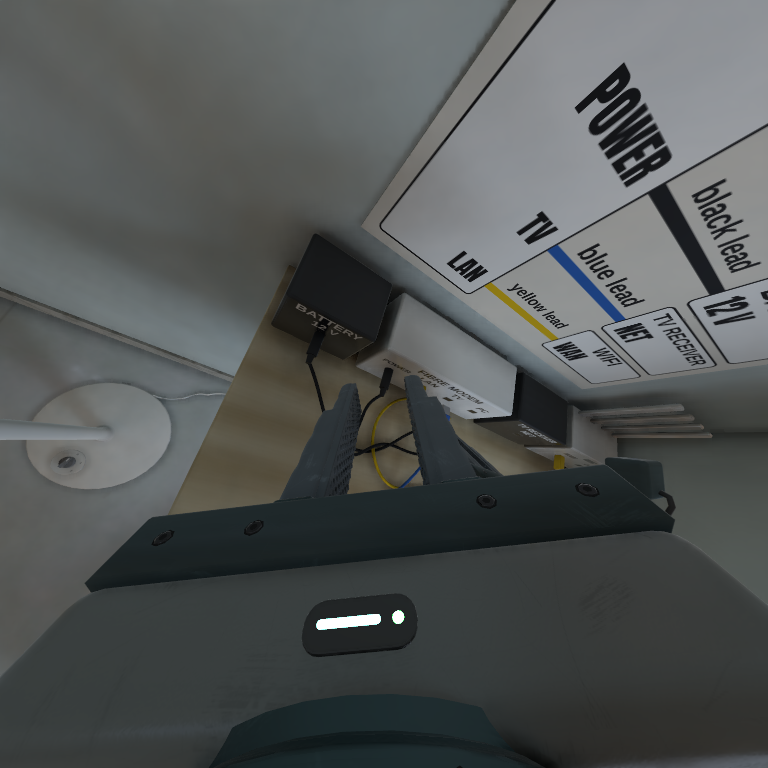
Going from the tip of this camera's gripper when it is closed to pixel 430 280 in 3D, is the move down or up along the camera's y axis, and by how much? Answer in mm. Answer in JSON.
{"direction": "up", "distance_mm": 126}

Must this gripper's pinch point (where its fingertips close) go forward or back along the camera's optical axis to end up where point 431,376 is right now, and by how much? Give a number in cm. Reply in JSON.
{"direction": "forward", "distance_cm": 13.2}

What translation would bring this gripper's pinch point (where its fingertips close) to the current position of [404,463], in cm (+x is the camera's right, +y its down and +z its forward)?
(3.0, 10.5, 18.4)

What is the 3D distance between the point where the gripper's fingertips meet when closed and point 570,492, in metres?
0.15

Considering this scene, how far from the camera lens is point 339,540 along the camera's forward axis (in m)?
0.06

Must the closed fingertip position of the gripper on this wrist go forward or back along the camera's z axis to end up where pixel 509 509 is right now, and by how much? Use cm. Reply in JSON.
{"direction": "back", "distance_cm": 14.4}

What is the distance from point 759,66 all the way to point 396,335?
0.26 meters

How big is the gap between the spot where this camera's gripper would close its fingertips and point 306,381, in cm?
16.1

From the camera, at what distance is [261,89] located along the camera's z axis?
0.629 ft

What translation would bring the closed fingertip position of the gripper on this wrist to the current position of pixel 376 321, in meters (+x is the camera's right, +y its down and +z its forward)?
(-0.007, -0.076, 0.092)

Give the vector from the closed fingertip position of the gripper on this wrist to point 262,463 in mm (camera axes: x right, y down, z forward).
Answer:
(-130, 78, 91)

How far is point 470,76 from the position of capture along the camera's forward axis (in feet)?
0.52

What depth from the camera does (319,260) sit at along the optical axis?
0.28 metres

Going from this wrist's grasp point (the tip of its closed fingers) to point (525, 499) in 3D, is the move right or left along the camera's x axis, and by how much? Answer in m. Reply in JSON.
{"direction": "right", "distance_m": 0.035}

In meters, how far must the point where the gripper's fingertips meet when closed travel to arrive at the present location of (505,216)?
0.18

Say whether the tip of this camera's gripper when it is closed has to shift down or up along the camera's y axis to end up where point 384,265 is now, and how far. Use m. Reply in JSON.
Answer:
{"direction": "up", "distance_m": 0.142}

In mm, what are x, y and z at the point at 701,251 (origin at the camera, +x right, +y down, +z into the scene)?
(242, -101, 212)

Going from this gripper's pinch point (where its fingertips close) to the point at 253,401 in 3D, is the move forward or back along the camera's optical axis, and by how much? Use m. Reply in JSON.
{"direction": "forward", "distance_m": 0.097}

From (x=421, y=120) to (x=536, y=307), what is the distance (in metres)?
0.21

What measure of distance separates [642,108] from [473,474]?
0.726 feet
